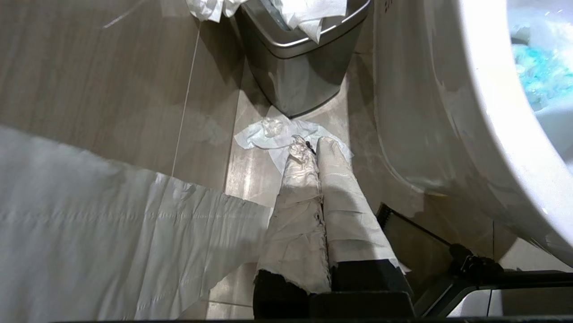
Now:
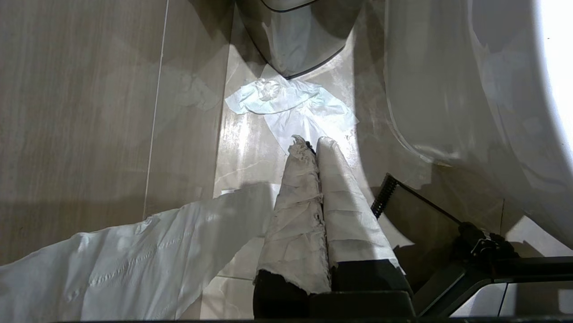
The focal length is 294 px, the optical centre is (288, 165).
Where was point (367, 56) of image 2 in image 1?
[359, 100]
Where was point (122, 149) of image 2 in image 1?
[154, 162]
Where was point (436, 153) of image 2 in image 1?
[426, 182]
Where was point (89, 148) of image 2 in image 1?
[132, 155]
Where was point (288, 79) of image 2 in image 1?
[290, 118]
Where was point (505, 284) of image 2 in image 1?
[489, 291]
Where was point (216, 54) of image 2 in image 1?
[228, 97]
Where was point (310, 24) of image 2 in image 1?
[309, 72]
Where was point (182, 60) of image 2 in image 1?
[202, 98]
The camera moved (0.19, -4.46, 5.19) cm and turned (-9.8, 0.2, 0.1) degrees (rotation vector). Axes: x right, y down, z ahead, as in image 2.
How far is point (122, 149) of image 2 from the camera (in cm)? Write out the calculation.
Same point in image 1: (154, 162)
Lens distortion: small
Without the rotation = (154, 162) rotated by (9.8, -0.2, -0.1) degrees = (150, 111)
Disparity in y = 111 - 149 = -38 px
Pixels from centre = 111 - 165 = -54 px
Depth = (focal length * move down - pixels from centre * move ahead) / disparity = (294 * (-4.46) - (-54) * 5.19) / (-38) = (-1311.24 - (-280.26)) / (-38) = -1030.98 / (-38) = 27.1 cm
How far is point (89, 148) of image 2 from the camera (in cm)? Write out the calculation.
Same point in image 1: (132, 155)
Lens distortion: small
Without the rotation = (132, 155) rotated by (9.8, -0.2, -0.1) degrees = (127, 104)
Disparity in y = 104 - 148 = -44 px
Pixels from centre = 104 - 165 = -61 px
Depth = (focal length * move down - pixels from centre * move ahead) / disparity = (294 * (-4.46) - (-61) * 5.19) / (-44) = (-1311.24 - (-316.59)) / (-44) = -994.65 / (-44) = 22.6 cm
